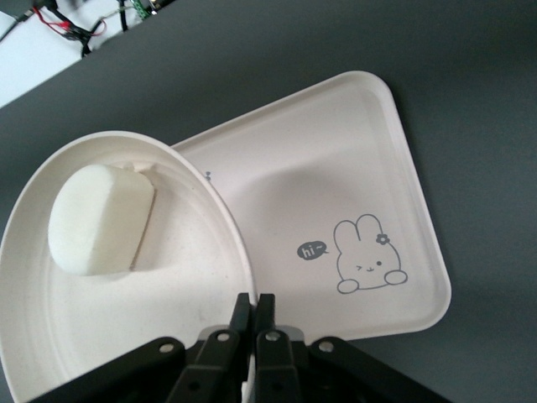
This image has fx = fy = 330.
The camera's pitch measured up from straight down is 22°.
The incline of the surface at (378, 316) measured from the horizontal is 1°.
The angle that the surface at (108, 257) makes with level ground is 85°.
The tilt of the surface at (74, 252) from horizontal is 8°.
